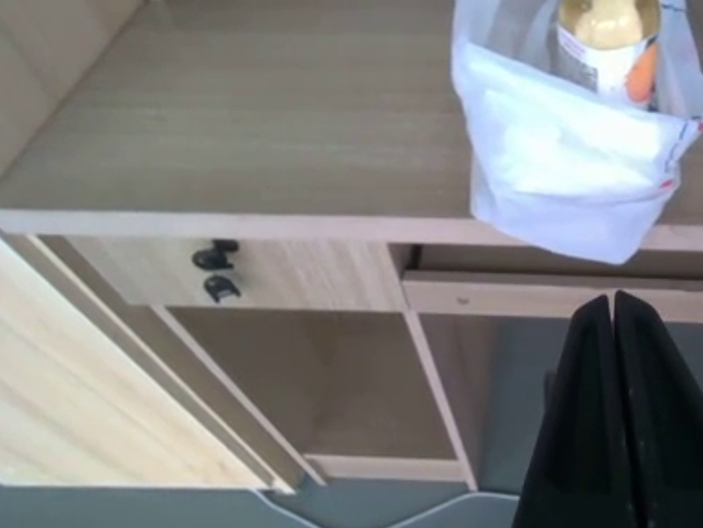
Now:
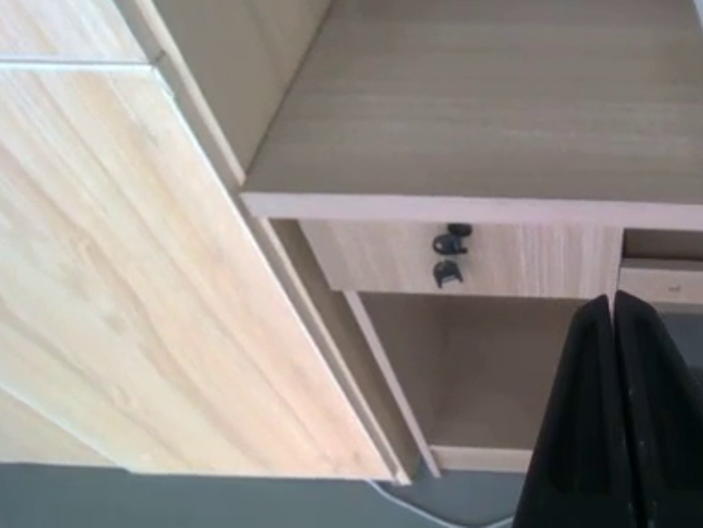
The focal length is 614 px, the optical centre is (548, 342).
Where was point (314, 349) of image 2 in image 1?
[130, 363]
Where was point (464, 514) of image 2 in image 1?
[346, 522]
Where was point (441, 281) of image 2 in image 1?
[217, 296]
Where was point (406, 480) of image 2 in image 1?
[289, 489]
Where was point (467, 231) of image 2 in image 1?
[234, 247]
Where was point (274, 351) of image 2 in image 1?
[91, 365]
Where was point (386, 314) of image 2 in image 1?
[219, 326]
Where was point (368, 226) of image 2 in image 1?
[133, 241]
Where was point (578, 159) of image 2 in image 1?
[333, 173]
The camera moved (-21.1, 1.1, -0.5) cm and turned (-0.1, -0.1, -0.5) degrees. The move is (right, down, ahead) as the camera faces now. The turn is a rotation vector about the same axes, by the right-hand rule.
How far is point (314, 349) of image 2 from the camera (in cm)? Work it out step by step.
Same point in image 1: (130, 363)
Lens distortion: small
With the camera's turn undone = (130, 363) rotated by (0.1, 0.1, 0.5) degrees = (131, 358)
Shift in x = 131 - 314 = -183 px
Pixels from centre = 131 - 548 = -417 px
Depth = (focal length * move right - pixels from centre * move ahead) / shift = (614 * (-21.1) - (-417) * (-0.5)) / (-183) = (-12955.4 - 208.5) / (-183) = -13163.9 / (-183) = 71.9 cm
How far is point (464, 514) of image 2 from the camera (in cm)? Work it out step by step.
Same point in image 1: (346, 522)
Lens distortion: small
With the camera's turn undone = (346, 522) rotated by (0.1, 0.1, 0.5) degrees = (346, 519)
Shift in x = 346 - 464 = -118 px
Pixels from centre = 346 - 548 = -202 px
Depth = (focal length * move right - pixels from centre * move ahead) / shift = (614 * (-21.1) - (-202) * (-0.5)) / (-118) = (-12955.4 - 101) / (-118) = -13056.4 / (-118) = 110.6 cm
